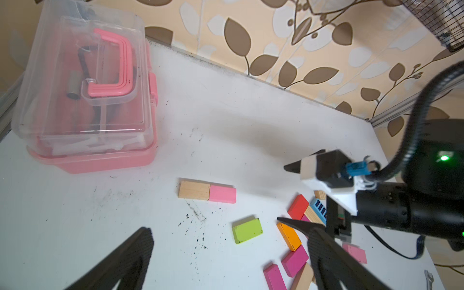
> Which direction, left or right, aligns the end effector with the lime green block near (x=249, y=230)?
right
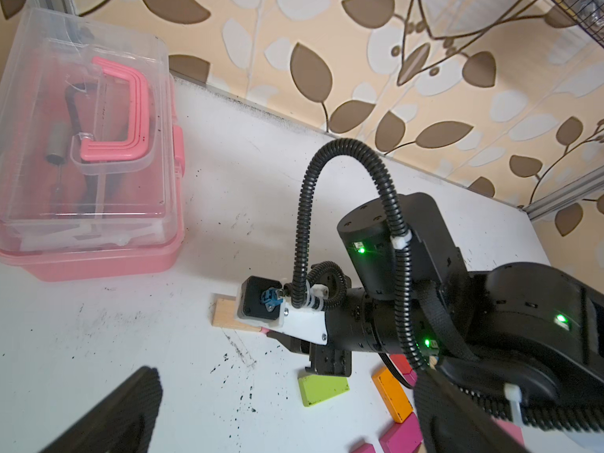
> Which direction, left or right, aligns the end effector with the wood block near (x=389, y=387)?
right
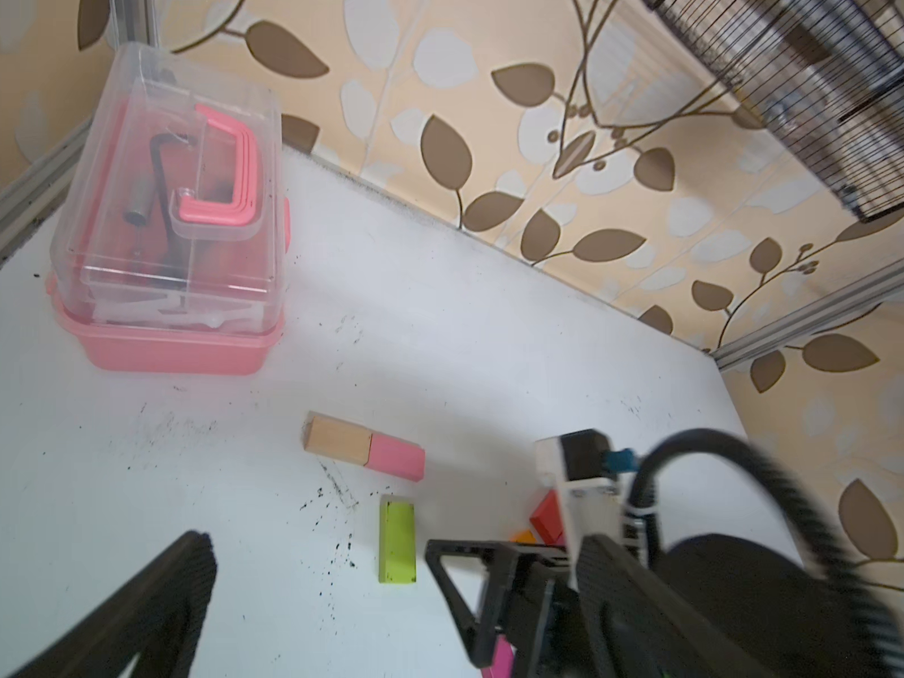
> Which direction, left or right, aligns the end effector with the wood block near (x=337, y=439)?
left
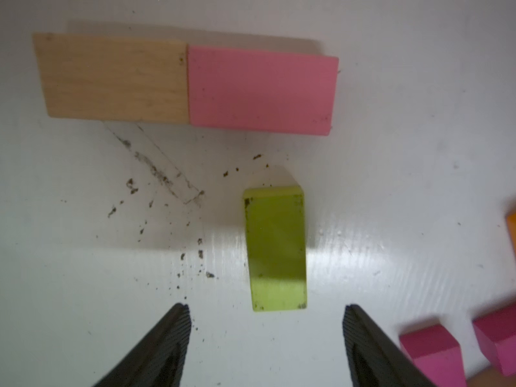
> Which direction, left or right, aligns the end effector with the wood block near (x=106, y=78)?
left
